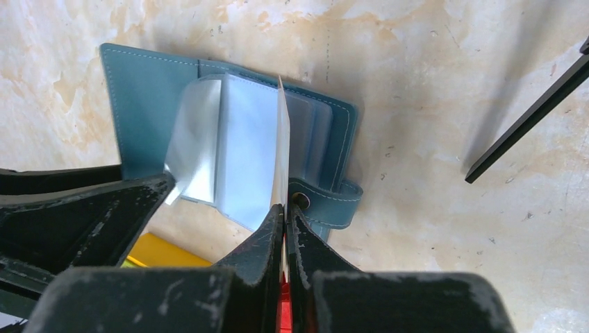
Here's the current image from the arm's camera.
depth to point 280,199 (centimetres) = 15.5
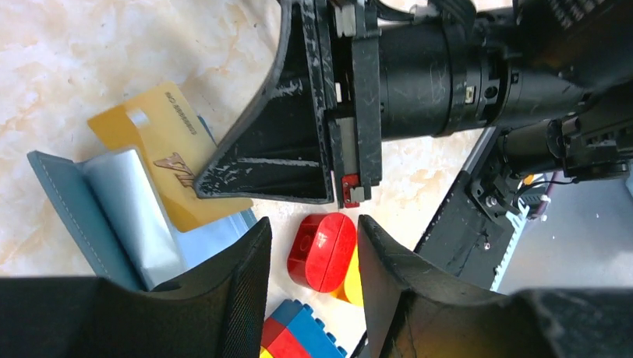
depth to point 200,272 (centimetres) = 8.4
